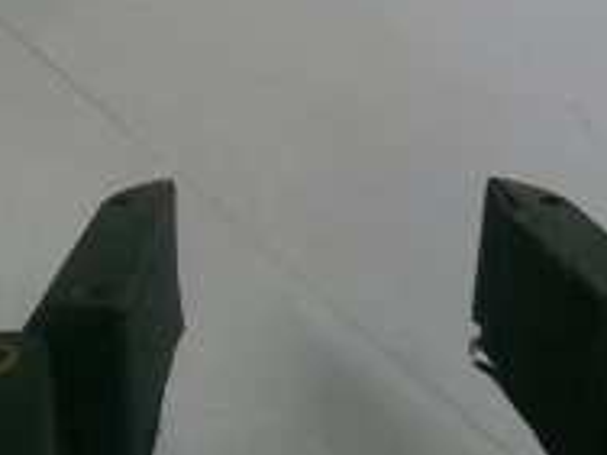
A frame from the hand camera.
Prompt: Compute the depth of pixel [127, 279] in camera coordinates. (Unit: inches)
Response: 3.2 in

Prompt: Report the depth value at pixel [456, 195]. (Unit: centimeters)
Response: 16.9 cm

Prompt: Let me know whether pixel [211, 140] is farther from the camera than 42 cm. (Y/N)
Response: N

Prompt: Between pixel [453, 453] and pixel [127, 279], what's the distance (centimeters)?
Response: 8.3 cm

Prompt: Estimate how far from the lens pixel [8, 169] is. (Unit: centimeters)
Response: 16.4 cm

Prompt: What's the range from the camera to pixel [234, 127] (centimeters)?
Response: 17.5 cm

